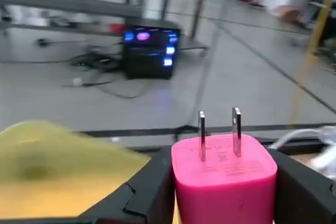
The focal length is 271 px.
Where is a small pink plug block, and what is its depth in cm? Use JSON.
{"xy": [225, 187], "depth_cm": 8.2}
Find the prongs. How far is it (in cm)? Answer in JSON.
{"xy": [237, 132], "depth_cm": 10.1}
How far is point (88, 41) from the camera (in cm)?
278.1
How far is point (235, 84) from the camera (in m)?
2.747
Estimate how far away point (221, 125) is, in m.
2.043
